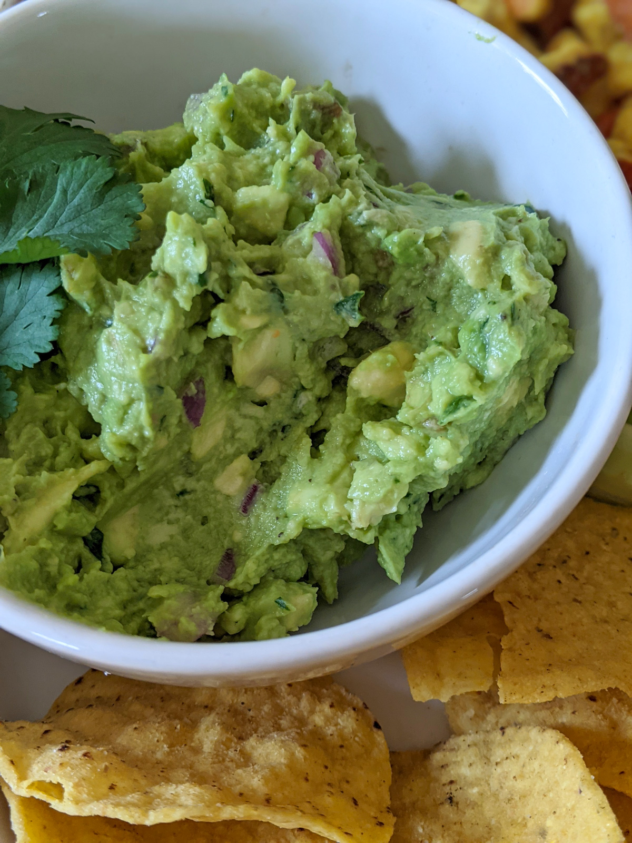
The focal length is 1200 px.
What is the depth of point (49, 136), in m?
0.228
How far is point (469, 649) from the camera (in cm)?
23.5
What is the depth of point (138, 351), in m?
0.196
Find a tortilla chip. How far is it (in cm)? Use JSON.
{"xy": [457, 654], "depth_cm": 23.3}
